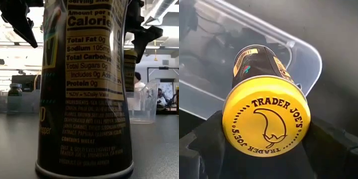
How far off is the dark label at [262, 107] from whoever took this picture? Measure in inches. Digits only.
3.2

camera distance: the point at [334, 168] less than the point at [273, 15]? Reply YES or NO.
YES

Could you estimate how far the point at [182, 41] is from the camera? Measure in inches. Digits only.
8.6

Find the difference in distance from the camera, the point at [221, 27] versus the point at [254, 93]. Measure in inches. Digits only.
5.4

